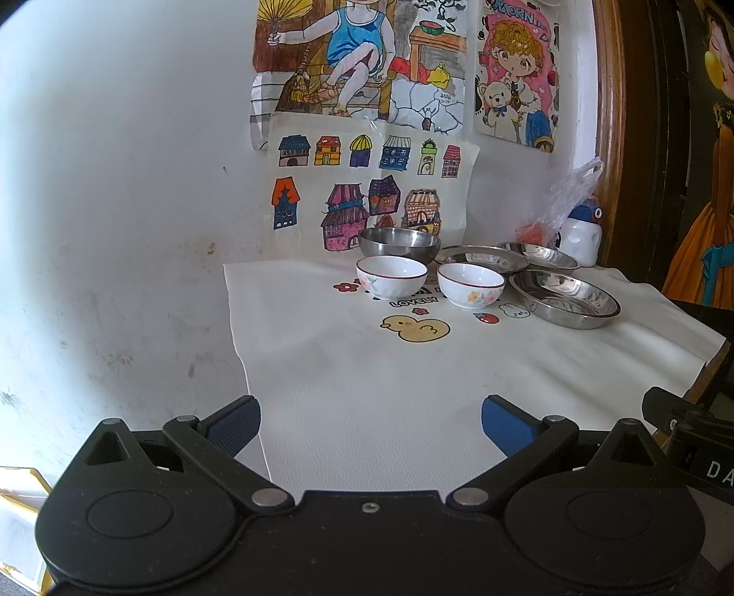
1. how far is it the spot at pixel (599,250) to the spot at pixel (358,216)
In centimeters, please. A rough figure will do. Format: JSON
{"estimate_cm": 58}
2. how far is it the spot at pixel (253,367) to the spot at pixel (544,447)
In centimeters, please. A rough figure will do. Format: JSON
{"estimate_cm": 24}
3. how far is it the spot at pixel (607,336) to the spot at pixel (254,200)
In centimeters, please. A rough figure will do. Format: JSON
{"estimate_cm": 53}
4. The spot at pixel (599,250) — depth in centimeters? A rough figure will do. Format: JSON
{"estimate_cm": 68}
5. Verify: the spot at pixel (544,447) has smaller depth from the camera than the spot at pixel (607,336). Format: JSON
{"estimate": true}
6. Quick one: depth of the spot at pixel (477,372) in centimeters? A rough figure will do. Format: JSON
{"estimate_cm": 29}
